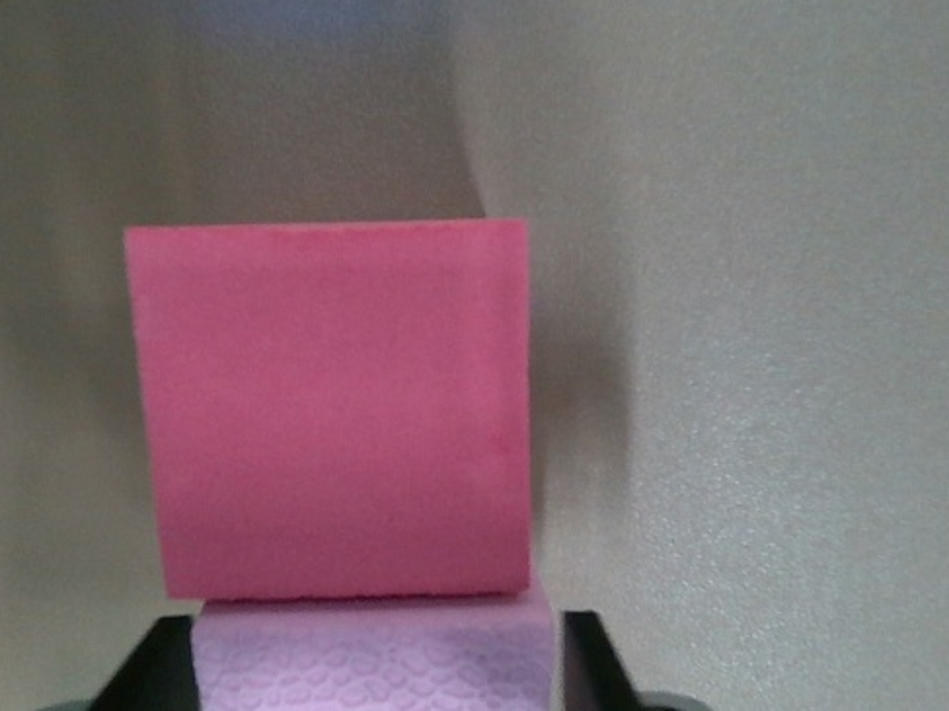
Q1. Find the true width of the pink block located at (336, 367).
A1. 58 mm

